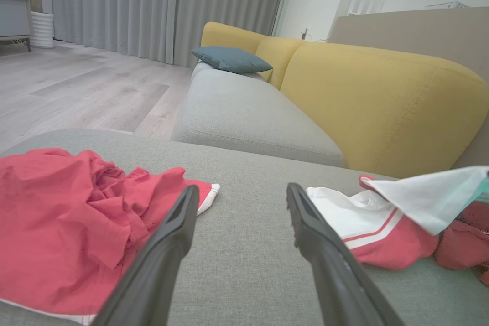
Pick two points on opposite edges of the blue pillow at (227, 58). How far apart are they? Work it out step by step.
Real span ~ 64.7 cm
Endpoints: (191, 51), (272, 68)
Span in pixels = sqrt((272 - 191)**2 + (68 - 51)**2) = 83 px
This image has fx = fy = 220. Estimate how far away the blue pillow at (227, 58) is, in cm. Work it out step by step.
Depth = focal length * real span / span in pixels = 220 * 64.7 / 83 = 171.5 cm
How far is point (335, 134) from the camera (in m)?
0.86
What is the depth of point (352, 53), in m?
0.90
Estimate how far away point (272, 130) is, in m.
0.69
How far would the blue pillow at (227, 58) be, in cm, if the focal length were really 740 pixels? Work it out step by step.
Depth = focal length * real span / span in pixels = 740 * 64.7 / 83 = 576.8 cm
